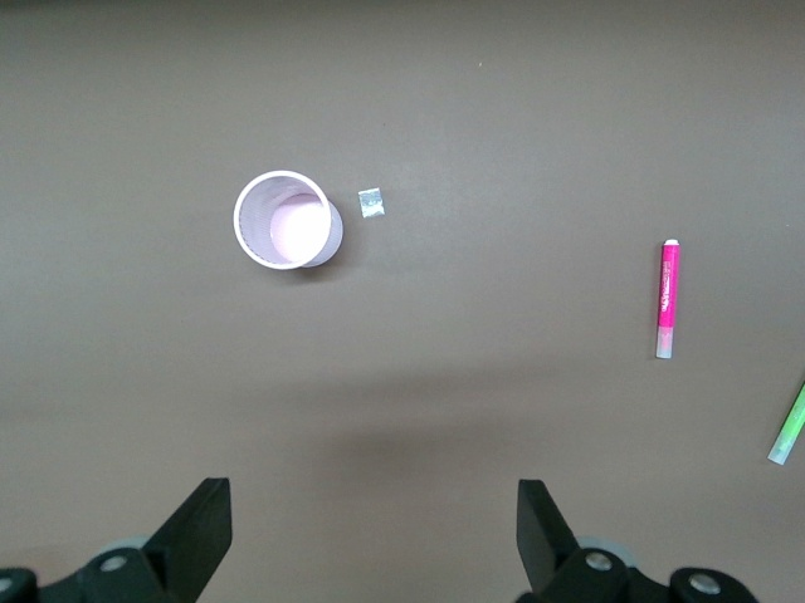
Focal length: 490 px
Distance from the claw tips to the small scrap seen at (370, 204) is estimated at 411 mm.
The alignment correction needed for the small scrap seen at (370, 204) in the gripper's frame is 30 mm to the left and 142 mm up.
